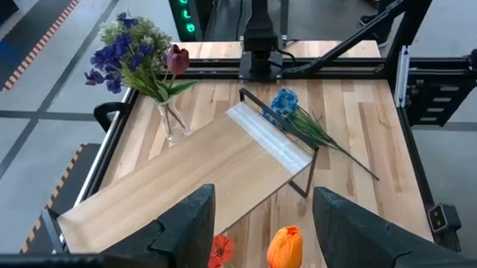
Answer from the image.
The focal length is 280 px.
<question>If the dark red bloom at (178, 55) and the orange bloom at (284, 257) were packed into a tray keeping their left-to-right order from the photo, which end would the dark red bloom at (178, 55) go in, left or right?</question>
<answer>left</answer>
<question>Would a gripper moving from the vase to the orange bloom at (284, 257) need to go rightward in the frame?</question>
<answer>yes</answer>
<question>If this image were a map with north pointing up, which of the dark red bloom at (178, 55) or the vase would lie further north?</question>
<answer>the dark red bloom</answer>
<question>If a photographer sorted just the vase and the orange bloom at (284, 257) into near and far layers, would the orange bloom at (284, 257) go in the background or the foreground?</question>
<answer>the foreground</answer>
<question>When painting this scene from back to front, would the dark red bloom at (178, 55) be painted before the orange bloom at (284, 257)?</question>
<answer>yes</answer>
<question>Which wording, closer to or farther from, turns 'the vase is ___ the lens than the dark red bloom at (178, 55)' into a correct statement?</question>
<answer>farther from</answer>
